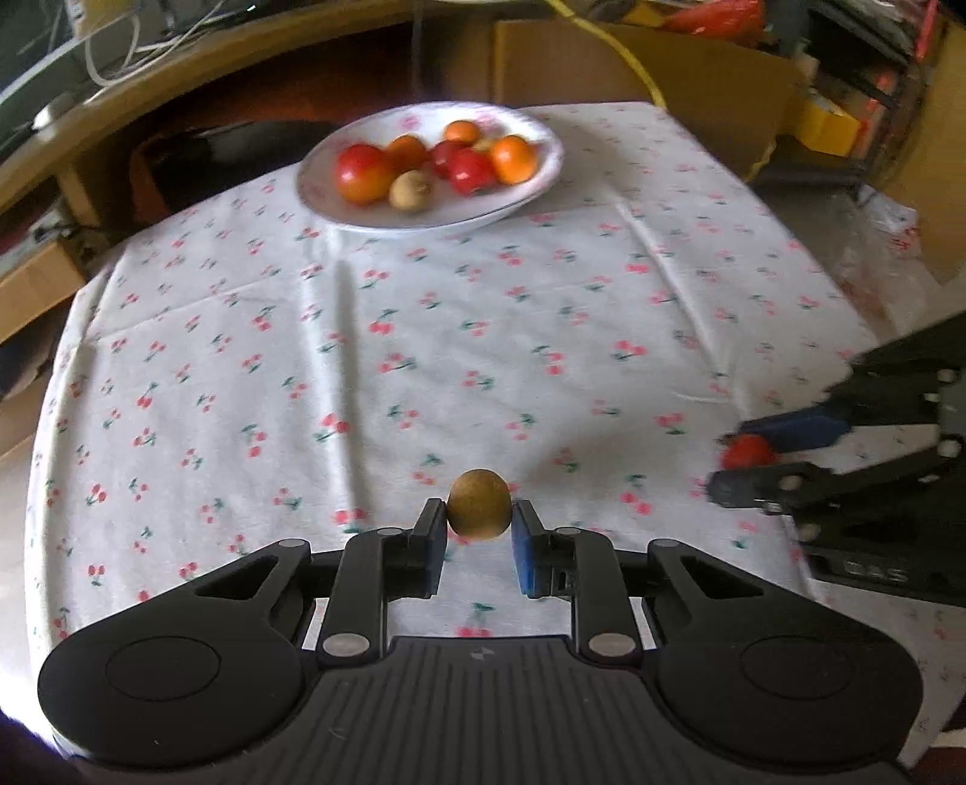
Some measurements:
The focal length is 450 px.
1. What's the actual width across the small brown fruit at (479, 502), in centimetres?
2.1 cm
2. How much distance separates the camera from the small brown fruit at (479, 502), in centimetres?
14.1 cm
